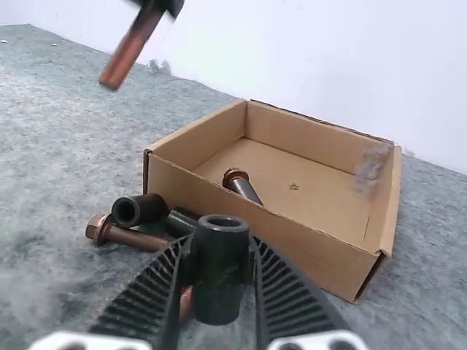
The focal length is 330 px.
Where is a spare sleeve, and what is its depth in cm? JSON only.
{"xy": [136, 210], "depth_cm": 18.8}
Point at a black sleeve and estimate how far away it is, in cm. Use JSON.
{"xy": [220, 281], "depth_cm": 11.1}
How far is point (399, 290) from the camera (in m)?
0.201
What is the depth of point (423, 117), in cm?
37.2
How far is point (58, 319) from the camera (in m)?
0.148
